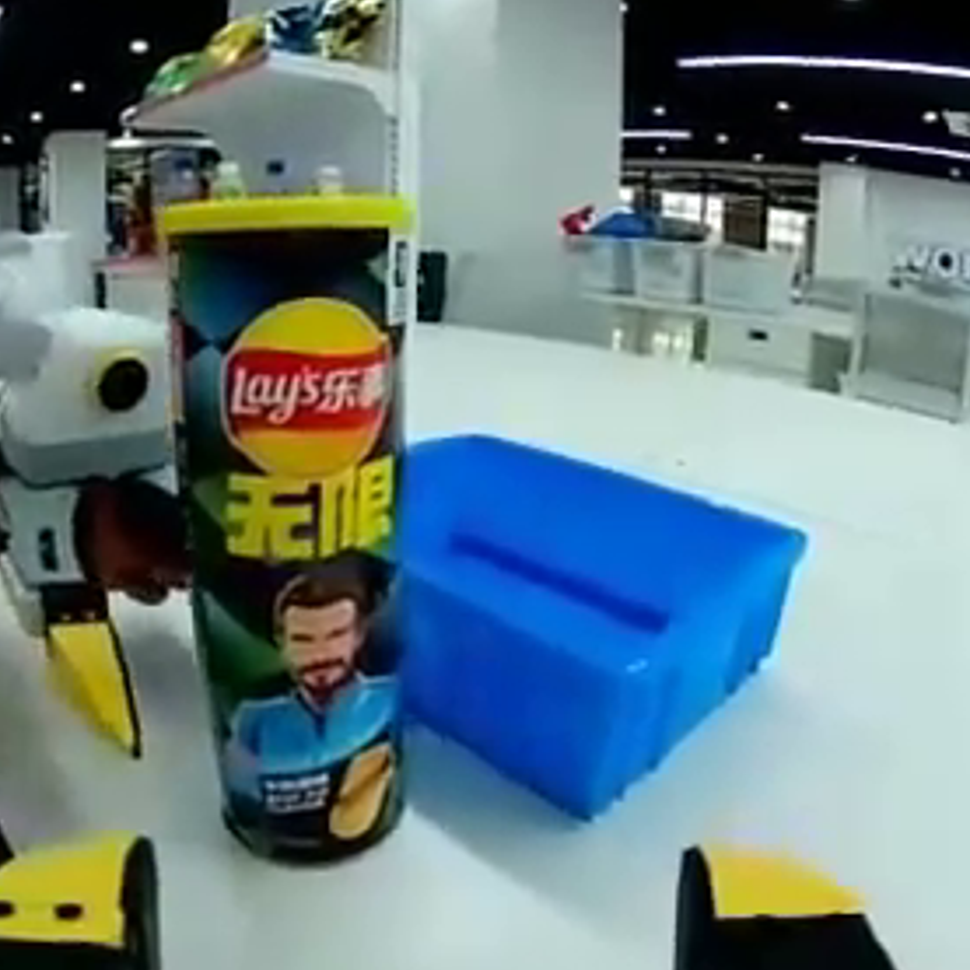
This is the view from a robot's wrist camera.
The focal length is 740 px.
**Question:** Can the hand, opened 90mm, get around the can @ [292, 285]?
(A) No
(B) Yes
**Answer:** (B) Yes

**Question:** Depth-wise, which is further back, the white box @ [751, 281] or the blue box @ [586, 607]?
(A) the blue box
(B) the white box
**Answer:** (B) the white box

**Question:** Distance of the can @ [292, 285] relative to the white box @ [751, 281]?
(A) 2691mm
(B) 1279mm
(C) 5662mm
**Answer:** (A) 2691mm

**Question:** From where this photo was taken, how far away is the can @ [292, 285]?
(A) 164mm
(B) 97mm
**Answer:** (A) 164mm

